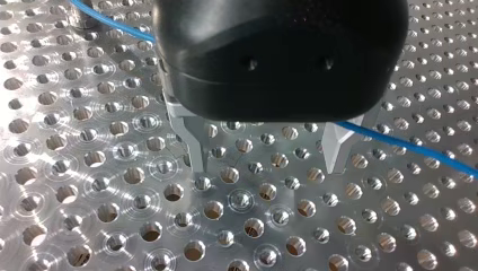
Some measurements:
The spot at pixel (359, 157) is 0.0cm above the table.
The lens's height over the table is 14.6cm.
